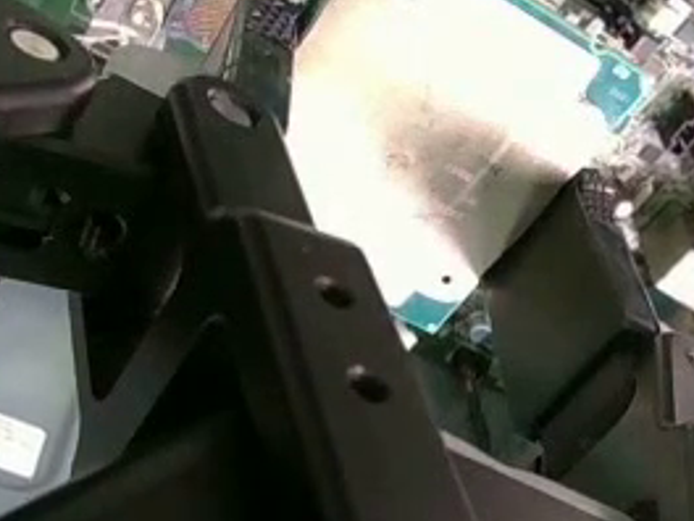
### Need to know the nearer one: the spot at pixel (537,280) or the spot at pixel (653,119).
spot at pixel (537,280)

### From where this photo was taken, how far away is the spot at pixel (245,306) (centimeters)?
8.9

### I need to know which is nearer the camera, the spot at pixel (203,138) or the spot at pixel (245,385).
spot at pixel (245,385)

### What's the z-distance of the spot at pixel (164,356) from the camera (centimeters)?
10.0

### How far from the spot at pixel (653,119) is the spot at pixel (164,356) (centimeters)?
25.8

### Judge whether the spot at pixel (303,230) lies more than 4.5 cm away from the camera. Yes or no?
yes

